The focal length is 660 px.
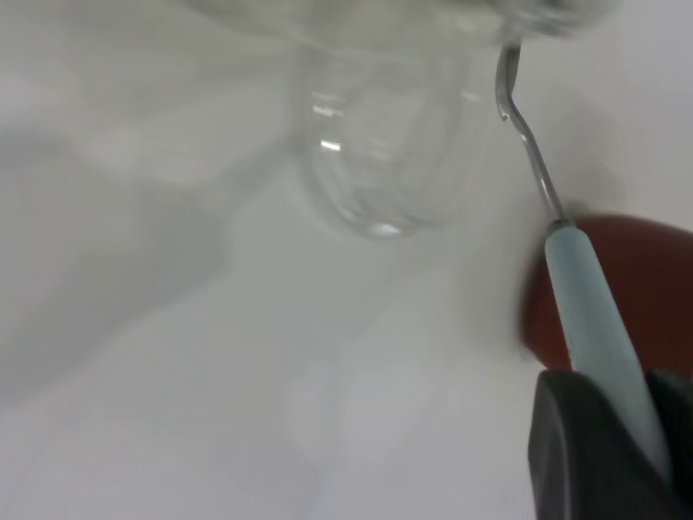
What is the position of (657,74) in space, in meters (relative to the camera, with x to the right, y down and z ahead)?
(0.191, -0.122, 0.420)

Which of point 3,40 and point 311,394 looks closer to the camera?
point 3,40

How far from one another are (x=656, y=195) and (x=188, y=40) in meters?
0.417

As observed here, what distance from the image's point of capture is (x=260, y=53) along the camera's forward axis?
0.175 meters

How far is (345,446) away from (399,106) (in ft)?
0.430

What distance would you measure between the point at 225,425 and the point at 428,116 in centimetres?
12.7

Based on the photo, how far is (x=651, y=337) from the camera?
0.308m

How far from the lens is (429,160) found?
0.815 feet

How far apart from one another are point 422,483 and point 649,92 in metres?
0.279

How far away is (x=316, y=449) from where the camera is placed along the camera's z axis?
0.807ft

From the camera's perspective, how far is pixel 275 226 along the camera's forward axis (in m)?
0.197

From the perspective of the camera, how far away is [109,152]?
0.151m

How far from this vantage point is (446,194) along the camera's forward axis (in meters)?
0.265

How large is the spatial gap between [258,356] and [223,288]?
30mm

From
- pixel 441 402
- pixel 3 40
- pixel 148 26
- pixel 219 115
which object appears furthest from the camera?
pixel 441 402

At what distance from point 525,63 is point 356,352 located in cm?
14.4

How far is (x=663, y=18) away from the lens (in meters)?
0.404

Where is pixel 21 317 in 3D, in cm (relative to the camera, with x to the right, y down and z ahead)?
(-7.3, 1.1, 14.6)

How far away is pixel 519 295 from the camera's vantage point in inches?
13.59

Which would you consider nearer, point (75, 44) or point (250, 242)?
point (75, 44)

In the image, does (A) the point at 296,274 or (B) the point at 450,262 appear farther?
(B) the point at 450,262

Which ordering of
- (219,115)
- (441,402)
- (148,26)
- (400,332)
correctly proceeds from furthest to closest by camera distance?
1. (441,402)
2. (400,332)
3. (219,115)
4. (148,26)

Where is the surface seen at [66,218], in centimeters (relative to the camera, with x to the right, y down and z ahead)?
(-6.3, -1.1, 14.8)
